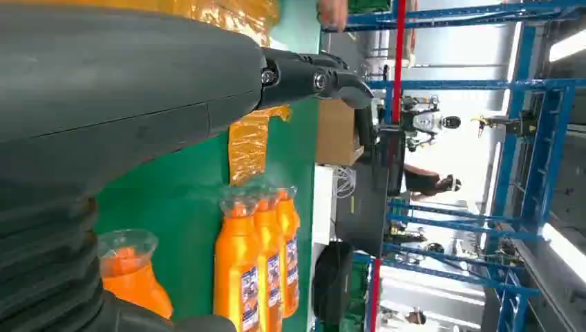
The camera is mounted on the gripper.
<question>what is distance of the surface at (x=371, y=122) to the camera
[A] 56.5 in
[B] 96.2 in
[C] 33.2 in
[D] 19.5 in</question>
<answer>C</answer>
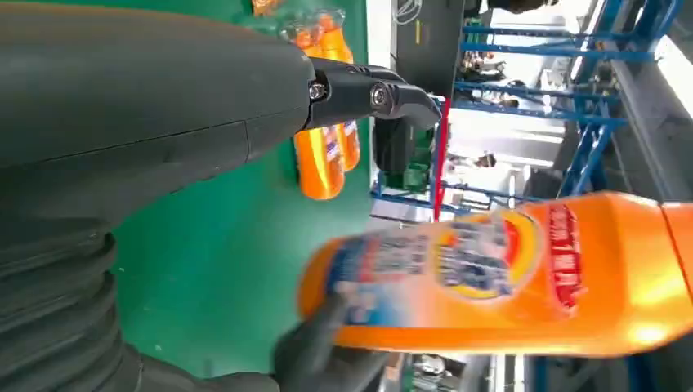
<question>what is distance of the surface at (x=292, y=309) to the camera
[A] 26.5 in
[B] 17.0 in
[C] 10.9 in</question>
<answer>A</answer>
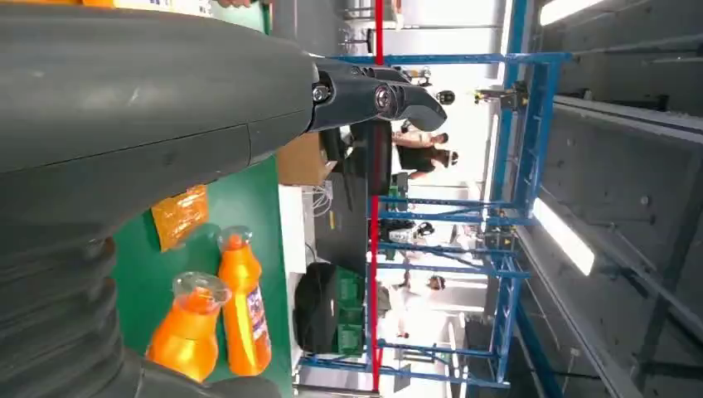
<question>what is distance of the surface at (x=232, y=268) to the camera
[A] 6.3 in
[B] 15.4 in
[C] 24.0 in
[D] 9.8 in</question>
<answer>C</answer>
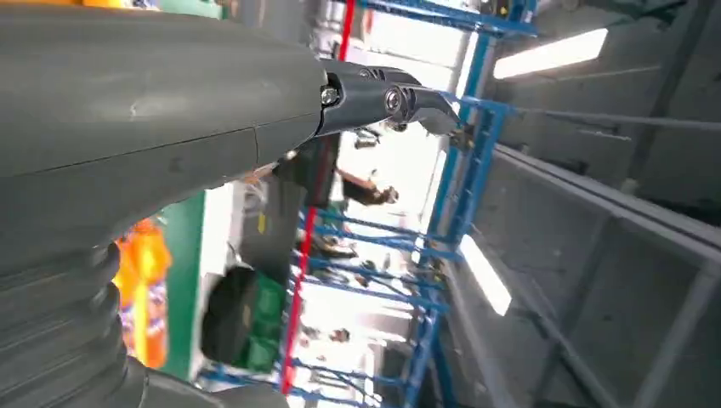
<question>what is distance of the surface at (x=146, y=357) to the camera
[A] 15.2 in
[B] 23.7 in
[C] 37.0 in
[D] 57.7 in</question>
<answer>B</answer>
